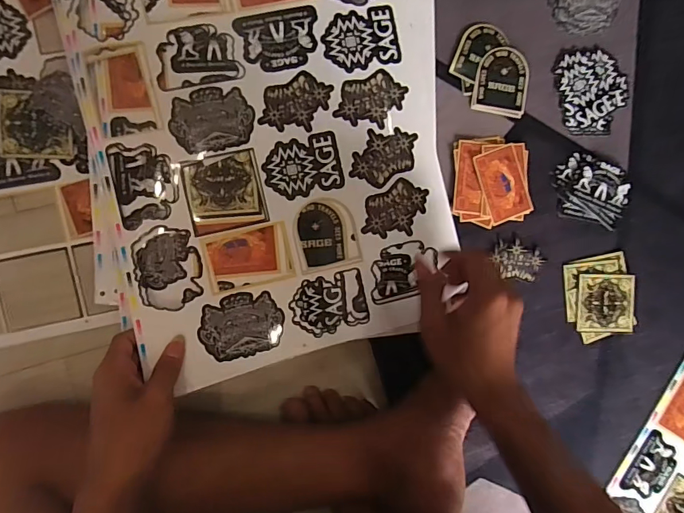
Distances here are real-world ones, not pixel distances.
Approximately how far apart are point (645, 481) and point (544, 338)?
0.21 metres

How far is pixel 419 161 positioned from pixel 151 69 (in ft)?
0.90

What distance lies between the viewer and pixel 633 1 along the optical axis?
510 mm

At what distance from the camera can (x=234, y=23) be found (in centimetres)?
41.3

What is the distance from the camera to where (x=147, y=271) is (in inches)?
16.04

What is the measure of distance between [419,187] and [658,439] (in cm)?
42.4

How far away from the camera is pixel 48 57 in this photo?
1.382 ft

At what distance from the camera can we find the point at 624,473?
527mm

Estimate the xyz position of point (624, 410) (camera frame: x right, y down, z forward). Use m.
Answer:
(0.334, 0.183, 0.528)

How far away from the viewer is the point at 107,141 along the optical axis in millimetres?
400

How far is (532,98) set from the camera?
0.49 m

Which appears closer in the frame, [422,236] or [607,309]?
[422,236]

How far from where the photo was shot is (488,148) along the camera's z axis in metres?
0.49

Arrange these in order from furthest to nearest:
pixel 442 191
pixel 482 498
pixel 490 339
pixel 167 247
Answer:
pixel 482 498 > pixel 442 191 > pixel 167 247 > pixel 490 339

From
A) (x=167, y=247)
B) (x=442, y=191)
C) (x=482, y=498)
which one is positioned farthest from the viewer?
(x=482, y=498)

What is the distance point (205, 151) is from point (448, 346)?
0.934ft

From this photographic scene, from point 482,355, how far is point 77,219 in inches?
15.85

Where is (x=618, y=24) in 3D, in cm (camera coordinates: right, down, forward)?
(31.6, -26.6, 51.0)

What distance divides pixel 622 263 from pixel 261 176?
42.3 cm

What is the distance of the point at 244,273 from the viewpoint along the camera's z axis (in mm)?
425

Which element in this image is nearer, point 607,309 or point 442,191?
point 442,191

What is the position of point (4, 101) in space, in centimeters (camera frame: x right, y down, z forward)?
(-32.7, -15.0, 41.0)
